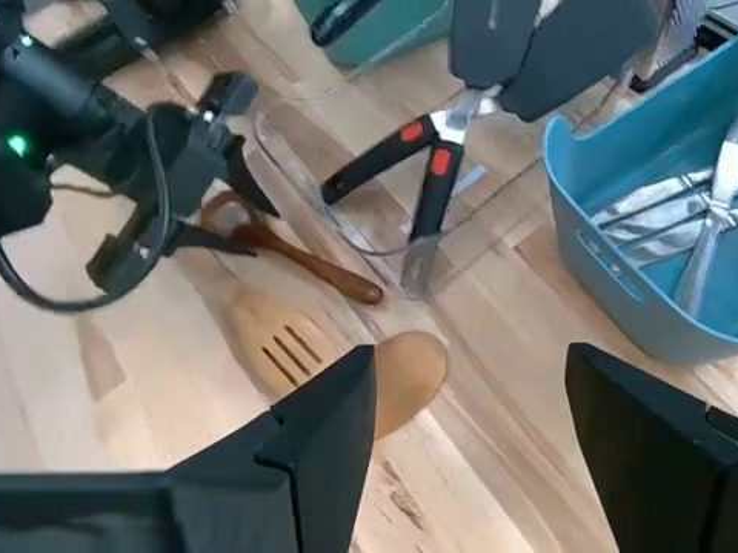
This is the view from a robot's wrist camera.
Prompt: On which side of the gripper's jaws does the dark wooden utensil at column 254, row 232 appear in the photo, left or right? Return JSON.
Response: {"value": "left"}

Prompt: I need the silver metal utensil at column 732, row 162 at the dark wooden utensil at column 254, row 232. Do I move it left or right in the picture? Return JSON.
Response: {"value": "left"}

